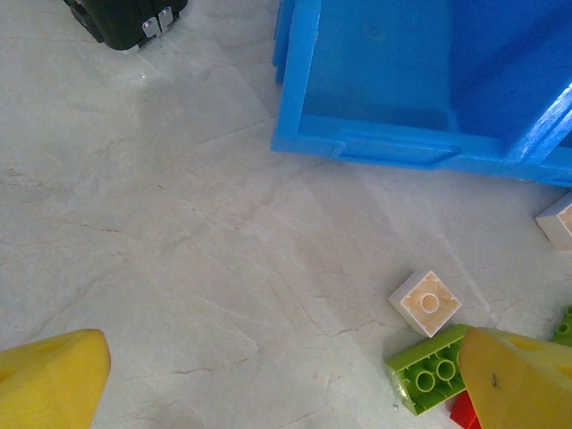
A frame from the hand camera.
- Want the green lego at (424, 373) closer to the image centre? Push it from which side, right or left?
- Right.
- If the green lego at (424, 373) were pushed to the left in the image, would it end up nearer the photo's centre?
- Yes.
- If the photo were rotated 90 degrees clockwise, which would be further right: the small cream brick at (425, 303) or the green lego at (424, 373)?
- The small cream brick.
- With pixel x increasing to the right, is the small cream brick at (425, 303)'s x-coordinate minus the image centre's x negative or positive?
- Positive.
